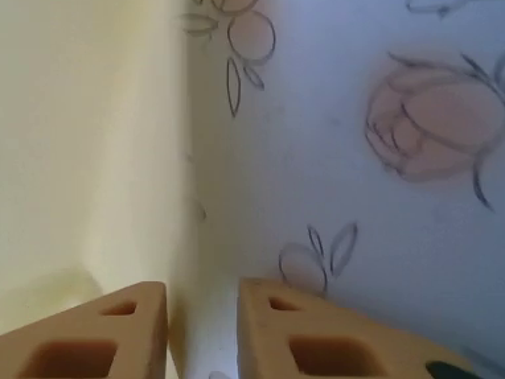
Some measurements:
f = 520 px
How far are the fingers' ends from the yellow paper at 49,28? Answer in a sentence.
Measured from the fingertips, the yellow paper at 49,28 is 61 mm away.
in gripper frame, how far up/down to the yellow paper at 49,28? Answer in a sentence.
In the gripper frame, the vertical correction needed to align with the yellow paper at 49,28 is 42 mm up.
